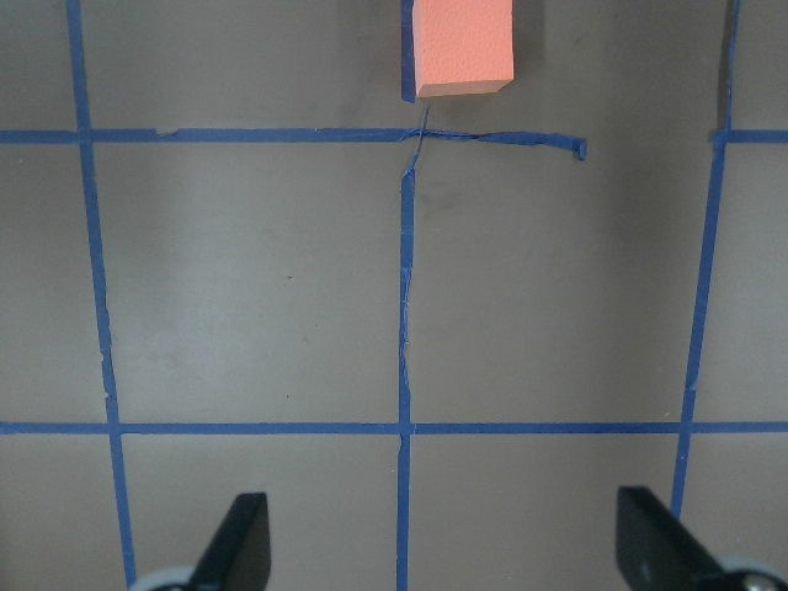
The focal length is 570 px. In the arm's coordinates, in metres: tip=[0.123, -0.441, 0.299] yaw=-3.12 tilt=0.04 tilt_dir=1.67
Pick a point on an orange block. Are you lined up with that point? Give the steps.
Orange block: at (463, 56)
Where the gripper would land: (411, 311)
Offset right in the image ≈ 0.034 m
Offset up in the image ≈ 0.177 m
Image right, in the arm's axes = (cos(yaw), sin(yaw)) = (cos(-3.12), sin(-3.12)) = (-1.000, -0.022)
Image up, in the arm's axes = (-sin(yaw), cos(yaw)) = (0.022, -1.000)
Move = offset right × image right + offset up × image up = 0.034 × (-1.000, -0.022) + 0.177 × (0.022, -1.000) = (-0.030, -0.178) m
New position = tip + move = (0.123, -0.441) + (-0.030, -0.178) = (0.093, -0.619) m
Length of the move = √((-0.030)² + (-0.178)²) = 0.181 m
Lined up (within 0.02 m)? 0.181 ≥ 0.02, so no
